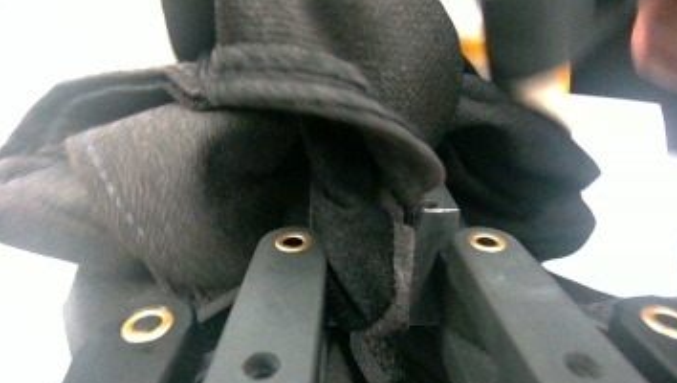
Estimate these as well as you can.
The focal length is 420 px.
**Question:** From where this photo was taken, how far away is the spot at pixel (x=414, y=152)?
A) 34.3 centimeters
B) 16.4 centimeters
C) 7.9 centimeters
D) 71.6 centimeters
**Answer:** C

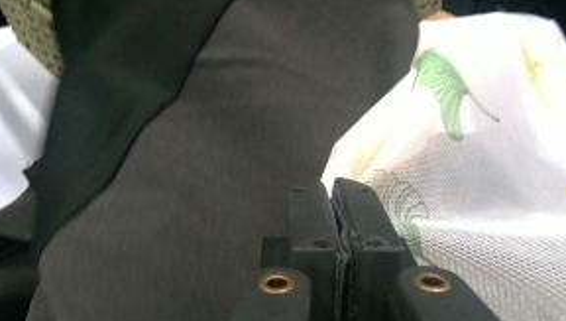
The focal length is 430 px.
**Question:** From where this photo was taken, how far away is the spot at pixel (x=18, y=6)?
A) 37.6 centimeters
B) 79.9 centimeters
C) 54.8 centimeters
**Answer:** A

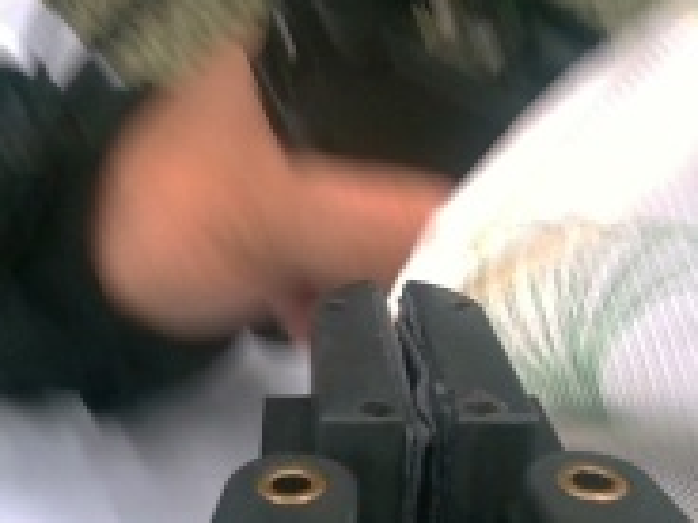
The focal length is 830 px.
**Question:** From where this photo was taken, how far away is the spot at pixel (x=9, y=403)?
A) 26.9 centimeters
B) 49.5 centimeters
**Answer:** A

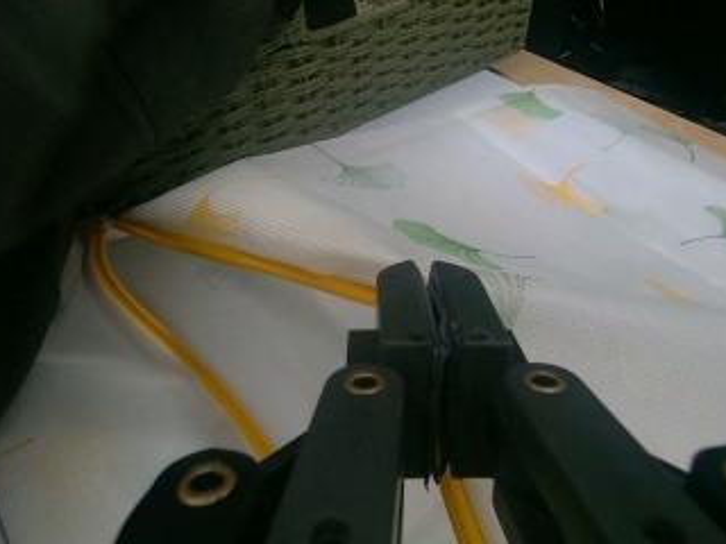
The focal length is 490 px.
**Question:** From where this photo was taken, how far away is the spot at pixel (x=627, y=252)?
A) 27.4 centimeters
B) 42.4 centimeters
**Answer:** A

